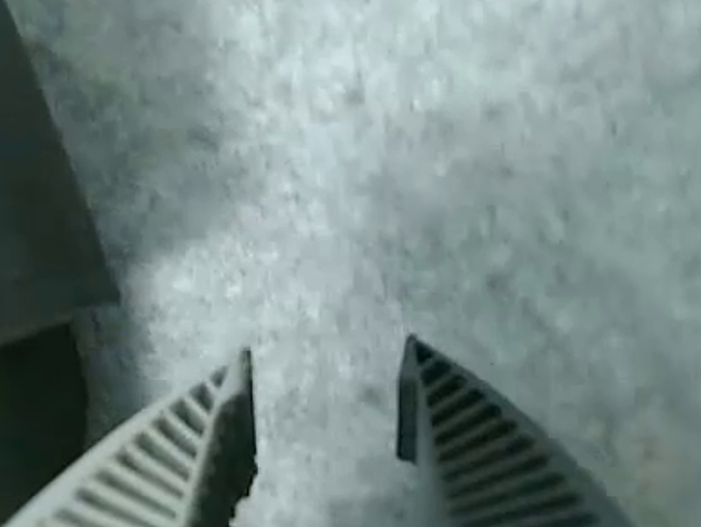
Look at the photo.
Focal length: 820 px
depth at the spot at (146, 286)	20 cm
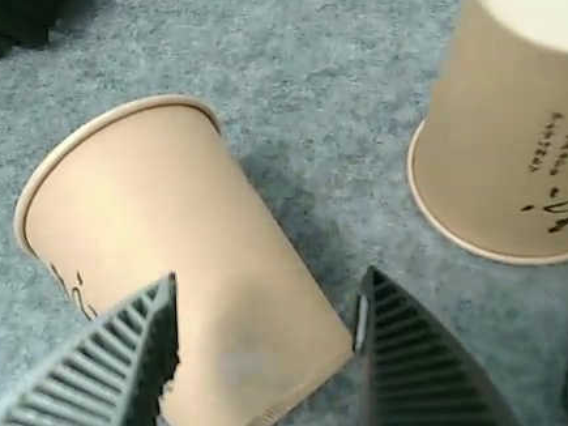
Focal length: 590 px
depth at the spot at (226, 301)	15 cm
